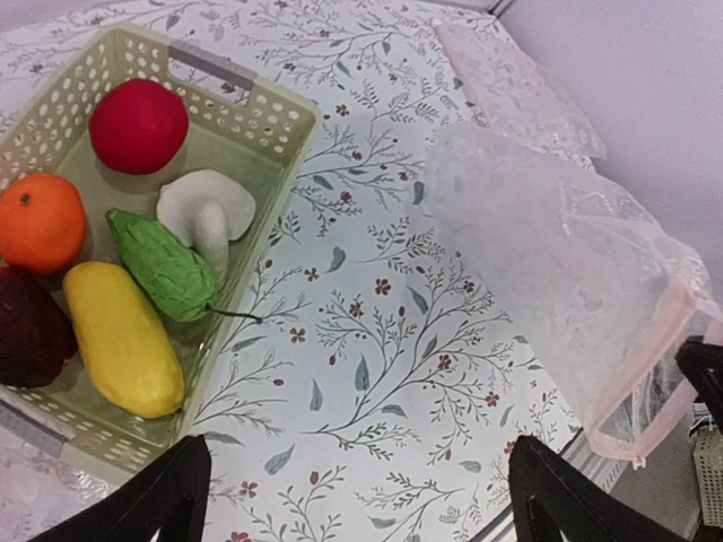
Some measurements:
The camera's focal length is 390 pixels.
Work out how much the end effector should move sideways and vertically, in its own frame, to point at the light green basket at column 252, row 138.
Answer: left by 10 cm, up by 5 cm
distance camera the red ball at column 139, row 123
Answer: 24 cm
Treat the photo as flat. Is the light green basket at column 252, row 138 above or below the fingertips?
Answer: above
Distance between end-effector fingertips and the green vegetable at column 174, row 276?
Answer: 17 cm
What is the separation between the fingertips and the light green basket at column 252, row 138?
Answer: 30 cm
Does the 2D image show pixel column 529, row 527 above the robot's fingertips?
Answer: no
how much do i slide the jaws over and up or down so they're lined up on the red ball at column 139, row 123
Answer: left by 16 cm, up by 8 cm
